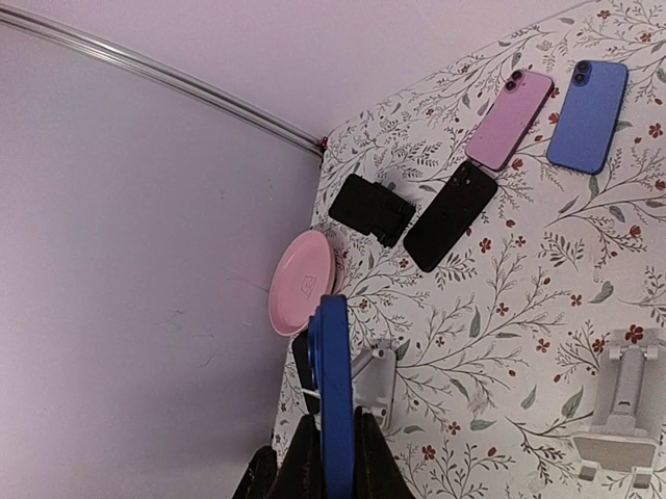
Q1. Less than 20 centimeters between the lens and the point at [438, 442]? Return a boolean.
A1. false

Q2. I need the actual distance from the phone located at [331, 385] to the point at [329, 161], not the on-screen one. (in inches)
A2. ~27.3 inches

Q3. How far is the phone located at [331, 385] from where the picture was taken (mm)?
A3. ~80 millimeters

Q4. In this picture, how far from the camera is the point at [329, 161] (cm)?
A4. ~73.8 centimeters

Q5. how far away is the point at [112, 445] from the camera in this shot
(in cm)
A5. ~48.9 centimeters

